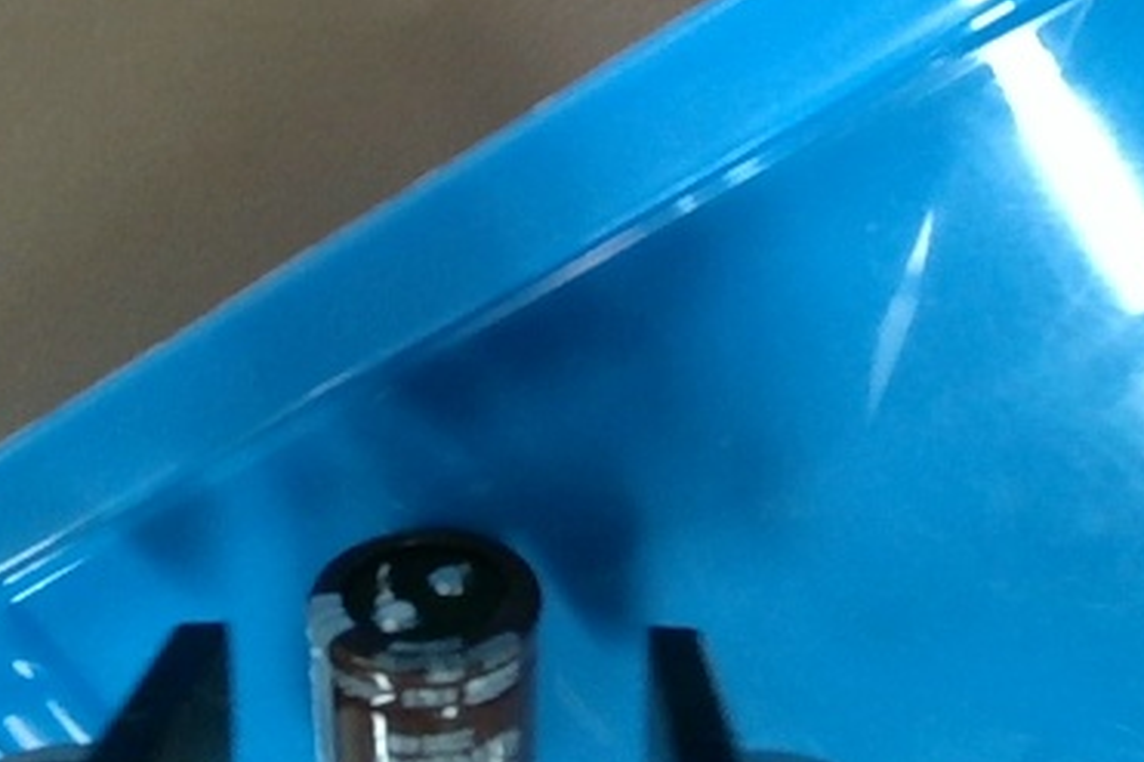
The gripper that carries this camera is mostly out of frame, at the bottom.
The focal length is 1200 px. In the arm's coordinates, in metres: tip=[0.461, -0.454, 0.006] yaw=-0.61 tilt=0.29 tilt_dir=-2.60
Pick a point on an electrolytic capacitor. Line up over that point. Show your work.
Electrolytic capacitor: at (427, 735)
Spot straight below the gripper: (434, 727)
Gap right in the image ≈ 0.003 m
Gap up in the image ≈ 0.013 m
Image right, in the arm's axes = (cos(yaw), sin(yaw)) = (cos(-0.61), sin(-0.61)) = (0.820, -0.573)
Image up, in the arm's axes = (-sin(yaw), cos(yaw)) = (0.573, 0.820)
Move = gap right · image right + gap up · image up = 0.003 · (0.820, -0.573) + 0.013 · (0.573, 0.820) = (0.010, 0.009) m
Goal = tip + move = (0.461, -0.454) + (0.010, 0.009) = (0.471, -0.445) m
Length of the move = √(0.010² + 0.009²) = 0.013 m
Lined up before moving (within 0.02 m)? 0.013 < 0.02, so yes
